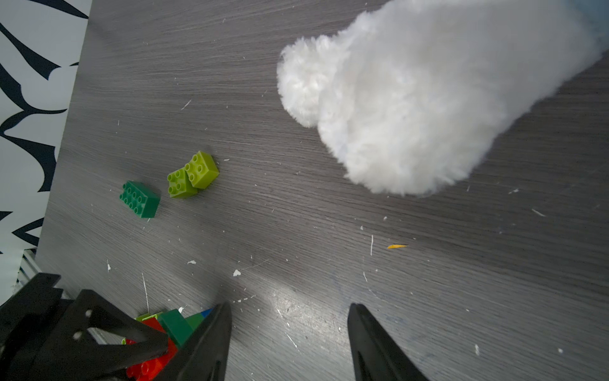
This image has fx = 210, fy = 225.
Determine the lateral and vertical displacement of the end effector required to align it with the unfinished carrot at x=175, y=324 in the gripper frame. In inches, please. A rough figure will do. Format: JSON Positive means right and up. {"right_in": -4, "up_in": -4}
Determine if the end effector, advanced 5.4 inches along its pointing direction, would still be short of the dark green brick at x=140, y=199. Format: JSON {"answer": true}
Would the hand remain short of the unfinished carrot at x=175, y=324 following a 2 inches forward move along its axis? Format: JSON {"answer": true}
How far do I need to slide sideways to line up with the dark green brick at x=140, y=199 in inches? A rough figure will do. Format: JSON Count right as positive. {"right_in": -9}
